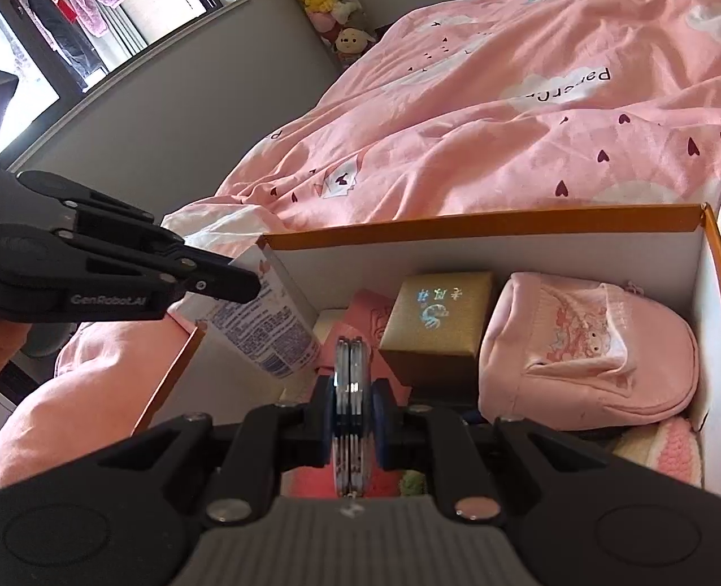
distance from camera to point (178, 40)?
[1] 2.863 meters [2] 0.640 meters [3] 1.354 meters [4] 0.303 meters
3
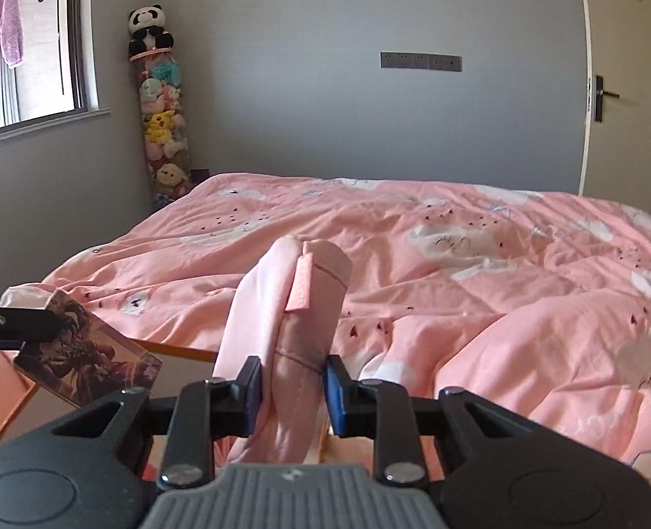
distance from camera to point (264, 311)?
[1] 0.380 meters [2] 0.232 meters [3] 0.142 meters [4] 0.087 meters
3
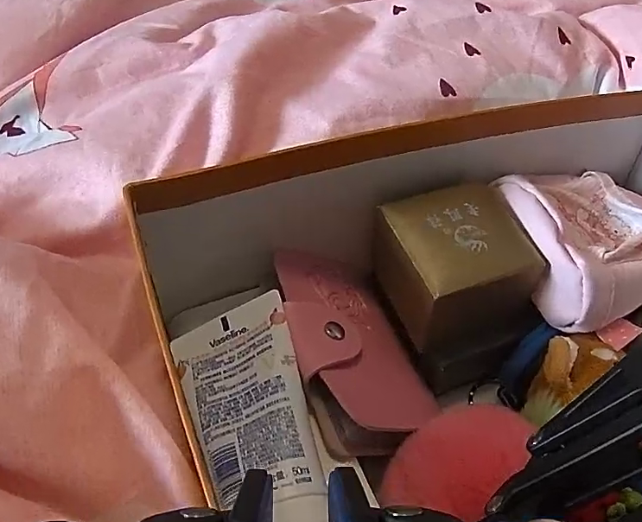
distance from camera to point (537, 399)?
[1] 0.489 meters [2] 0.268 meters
2
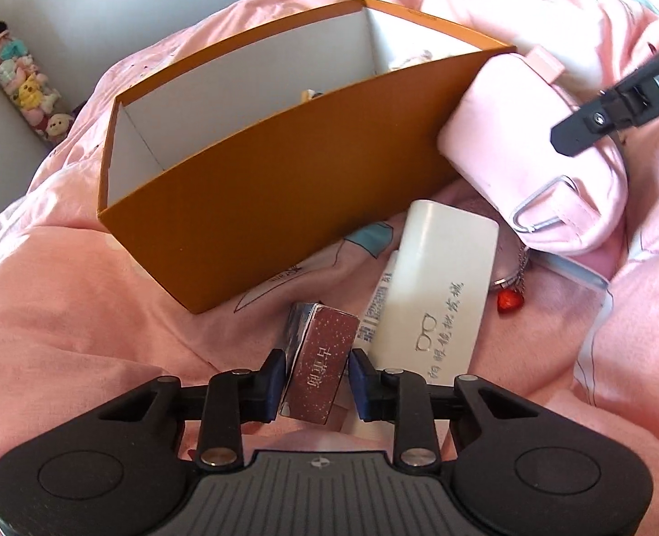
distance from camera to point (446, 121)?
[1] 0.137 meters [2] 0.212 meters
2
